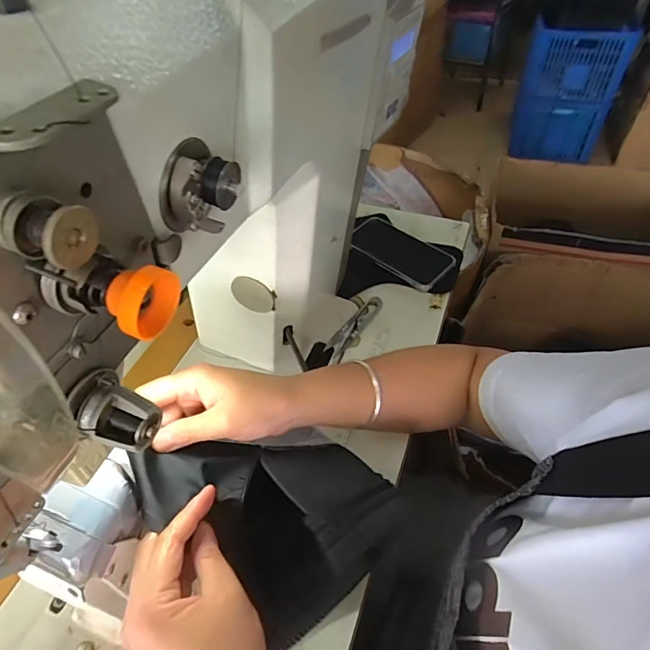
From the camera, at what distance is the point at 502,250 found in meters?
1.034

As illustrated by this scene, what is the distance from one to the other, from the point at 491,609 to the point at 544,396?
15.0cm

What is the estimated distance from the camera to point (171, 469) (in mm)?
321

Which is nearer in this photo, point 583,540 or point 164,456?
point 583,540

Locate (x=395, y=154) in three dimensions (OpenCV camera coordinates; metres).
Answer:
(0.198, -0.481, 1.238)

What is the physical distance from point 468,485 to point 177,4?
687 millimetres

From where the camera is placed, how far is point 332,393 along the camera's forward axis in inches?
14.62

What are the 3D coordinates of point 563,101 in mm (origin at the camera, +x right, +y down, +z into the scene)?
(1164, -1090, 2141)

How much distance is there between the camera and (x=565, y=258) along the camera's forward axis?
1.003 m

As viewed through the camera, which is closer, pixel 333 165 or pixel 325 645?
pixel 325 645

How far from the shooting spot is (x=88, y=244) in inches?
4.60

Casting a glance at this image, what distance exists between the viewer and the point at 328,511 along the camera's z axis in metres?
0.334

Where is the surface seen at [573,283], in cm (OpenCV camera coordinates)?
(59.0, -9.9, 104.3)

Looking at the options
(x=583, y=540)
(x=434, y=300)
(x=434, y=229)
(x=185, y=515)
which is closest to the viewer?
(x=583, y=540)

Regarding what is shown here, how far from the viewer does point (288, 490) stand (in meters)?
0.341

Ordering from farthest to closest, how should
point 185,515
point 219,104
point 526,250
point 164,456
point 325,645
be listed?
point 526,250, point 325,645, point 164,456, point 185,515, point 219,104

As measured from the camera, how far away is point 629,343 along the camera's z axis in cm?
110.1

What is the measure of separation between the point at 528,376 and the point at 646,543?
0.160 meters

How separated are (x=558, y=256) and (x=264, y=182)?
946 millimetres

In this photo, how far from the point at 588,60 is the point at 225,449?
2.450 metres

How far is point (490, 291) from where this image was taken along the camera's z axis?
111.2 centimetres

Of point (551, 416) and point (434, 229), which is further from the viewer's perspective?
point (434, 229)
